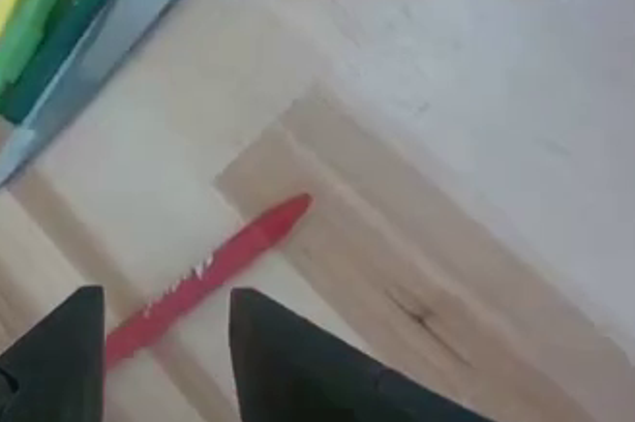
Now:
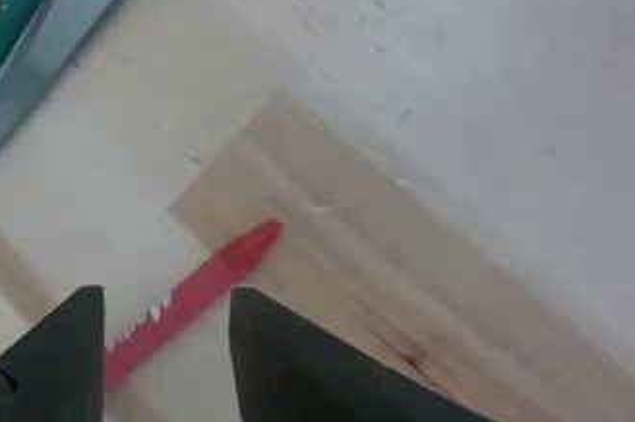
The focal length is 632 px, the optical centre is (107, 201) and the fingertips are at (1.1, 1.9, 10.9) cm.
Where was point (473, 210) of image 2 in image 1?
[480, 192]
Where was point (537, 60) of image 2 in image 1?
[542, 66]
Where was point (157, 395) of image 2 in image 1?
[197, 341]
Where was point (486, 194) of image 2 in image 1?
[493, 179]
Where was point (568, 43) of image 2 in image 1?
[570, 52]
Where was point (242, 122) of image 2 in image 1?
[280, 109]
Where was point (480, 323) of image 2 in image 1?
[481, 289]
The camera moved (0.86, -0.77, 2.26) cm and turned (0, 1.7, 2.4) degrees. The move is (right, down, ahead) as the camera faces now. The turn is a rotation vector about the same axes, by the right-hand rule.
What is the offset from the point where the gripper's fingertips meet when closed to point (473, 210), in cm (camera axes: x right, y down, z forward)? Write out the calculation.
Match in image 1: (480, 192)
Lens distortion: small
With the camera's turn undone = (480, 192) rotated by (0, -1.7, -2.4) degrees = (454, 177)
Parallax in y = 177 - 210 = -33 px
Pixels from centre = 177 - 201 = -24 px
Depth = (focal length · move down - pixels from centre · move ahead) / parallax = (632 · (-0.77) - (-24) · 2.26) / (-33) = (-486.64 - (-54.24)) / (-33) = -432.4 / (-33) = 13.1 cm
Right of the camera = (x - centre x) · depth / focal length = (473 - 107) · 13.1 / 632 = 7.6 cm
Down from the camera = (y - centre y) · depth / focal length = (210 - 201) · 13.1 / 632 = 0.2 cm
From the fingertips = (right, down, depth) - fingertips = (7.6, 0.2, 13.1) - (1.1, 1.9, 10.9) = (6.5, -1.7, 2.2) cm
Is that point where the fingertips would close? no
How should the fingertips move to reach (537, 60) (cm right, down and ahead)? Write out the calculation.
Match in image 1: (542, 66)
Lens distortion: small
With the camera's turn undone = (542, 66) rotated by (0, -1.7, -2.4) degrees = (509, 51)
Parallax in x = 509 - 537 = -28 px
Pixels from centre = 509 - 107 = 402 px
Depth = (focal length · move right - pixels from centre · move ahead) / parallax = (632 · 0.86 - 402 · 2.26) / (-28) = (543.52 - 908.52) / (-28) = -365 / (-28) = 13.0 cm
Right of the camera = (x - centre x) · depth / focal length = (537 - 107) · 13.0 / 632 = 8.8 cm
Down from the camera = (y - centre y) · depth / focal length = (60 - 201) · 13.0 / 632 = -2.9 cm
From the fingertips = (right, down, depth) - fingertips = (8.8, -2.9, 13.0) - (1.1, 1.9, 10.9) = (7.7, -4.8, 2.1) cm
Is that point where the fingertips would close? no
